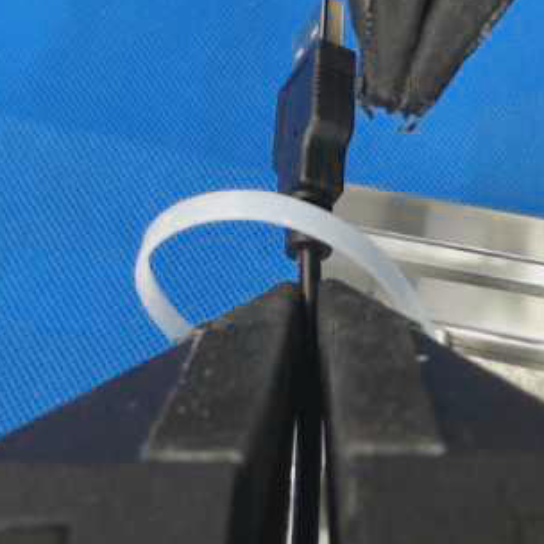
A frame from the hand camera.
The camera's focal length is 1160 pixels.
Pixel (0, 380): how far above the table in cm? Around 0.0 centimeters
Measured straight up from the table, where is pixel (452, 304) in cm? Around 2.7 centimeters
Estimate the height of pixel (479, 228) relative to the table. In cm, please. Around 2.9 centimeters
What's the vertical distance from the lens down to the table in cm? Around 20.1 centimeters
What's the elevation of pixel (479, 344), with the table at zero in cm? Around 2.5 centimeters
